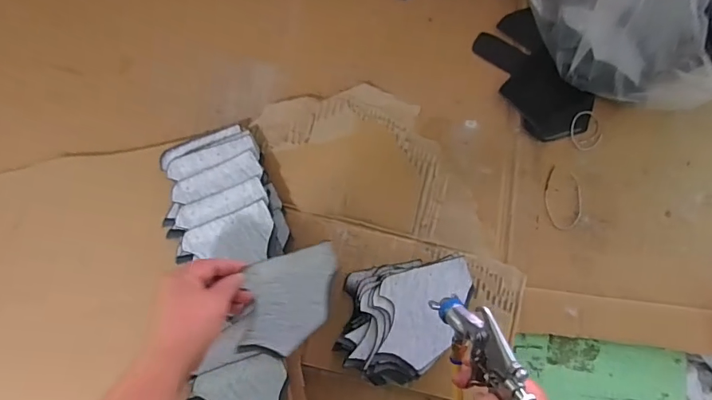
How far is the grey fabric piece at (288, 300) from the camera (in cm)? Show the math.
Edges: (287, 254), (287, 357)
Physical size ≈ 11.2 cm
Size in pixels = 357 - 254 = 103 px
Focal length ≈ 460 px
Distance = focal length · physical size / size in pixels = 460 · 11.2 / 103 = 50.0 cm
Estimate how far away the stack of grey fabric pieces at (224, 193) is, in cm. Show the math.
Edges: (238, 124), (238, 259)
Physical size ≈ 16.1 cm
Size in pixels = 259 - 124 = 135 px
Distance = focal length · physical size / size in pixels = 460 · 16.1 / 135 = 54.9 cm
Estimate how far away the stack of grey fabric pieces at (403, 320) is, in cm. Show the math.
Edges: (343, 289), (473, 289)
Physical size ≈ 15.2 cm
Size in pixels = 473 - 343 = 130 px
Distance = focal length · physical size / size in pixels = 460 · 15.2 / 130 = 53.8 cm
